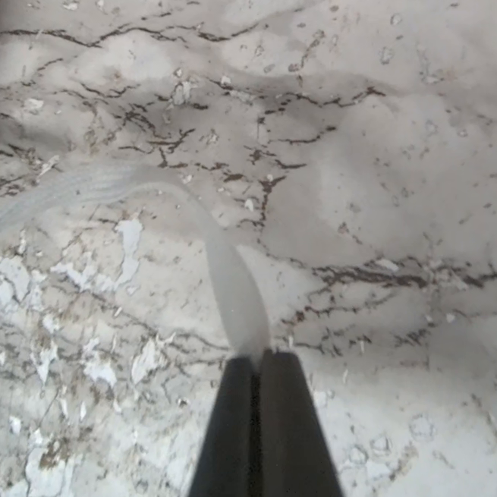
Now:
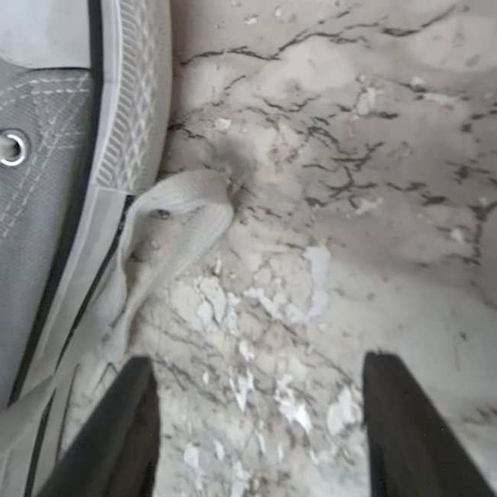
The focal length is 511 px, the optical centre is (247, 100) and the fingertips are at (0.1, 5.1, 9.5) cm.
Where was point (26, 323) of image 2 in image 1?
out of view
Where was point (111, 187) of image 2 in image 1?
out of view
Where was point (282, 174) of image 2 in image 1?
[97, 155]
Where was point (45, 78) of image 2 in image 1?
out of view
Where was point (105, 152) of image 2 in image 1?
out of view
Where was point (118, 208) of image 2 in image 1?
out of view
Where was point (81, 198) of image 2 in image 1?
out of view
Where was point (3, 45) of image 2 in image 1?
out of view
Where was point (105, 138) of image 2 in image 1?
out of view
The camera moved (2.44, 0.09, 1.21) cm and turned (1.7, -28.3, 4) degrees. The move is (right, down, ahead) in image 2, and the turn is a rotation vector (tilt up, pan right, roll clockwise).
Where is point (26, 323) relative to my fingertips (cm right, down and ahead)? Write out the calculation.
Match in image 1: out of view, so can't triangulate
Estimated depth ≈ 14.9 cm
Right of the camera ≈ -6.5 cm
Down from the camera ≈ 6.1 cm
Offset = (right, down, depth) − fingertips = (-6.5, 6.1, 14.9) − (0.1, 5.1, 9.5) = (-6.6, 1.0, 5.4) cm
Between the fingers? no
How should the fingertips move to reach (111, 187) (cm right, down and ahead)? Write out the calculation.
Match in image 1: out of view, so can't triangulate
Estimated depth ≈ 15.2 cm
Right of the camera ≈ -4.1 cm
Down from the camera ≈ 2.4 cm
Offset = (right, down, depth) − fingertips = (-4.1, 2.4, 15.2) − (0.1, 5.1, 9.5) = (-4.2, -2.7, 5.7) cm
Between the fingers? no
